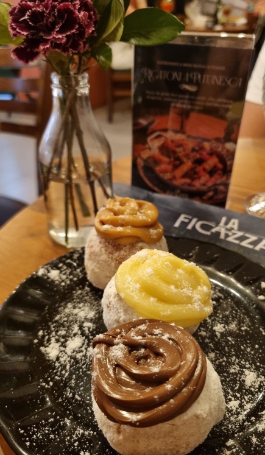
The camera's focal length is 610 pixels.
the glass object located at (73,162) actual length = 178 mm
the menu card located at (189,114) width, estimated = 121 mm
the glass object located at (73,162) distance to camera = 635 mm
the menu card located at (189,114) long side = 185 mm
